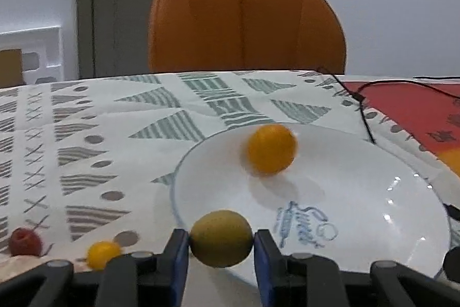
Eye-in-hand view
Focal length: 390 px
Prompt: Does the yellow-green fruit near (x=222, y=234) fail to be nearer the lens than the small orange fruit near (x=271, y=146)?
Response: no

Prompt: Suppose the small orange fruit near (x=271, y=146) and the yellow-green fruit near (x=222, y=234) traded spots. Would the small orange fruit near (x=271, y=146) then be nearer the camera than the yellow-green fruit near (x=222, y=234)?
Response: yes

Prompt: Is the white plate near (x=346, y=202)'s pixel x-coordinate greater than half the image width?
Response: yes

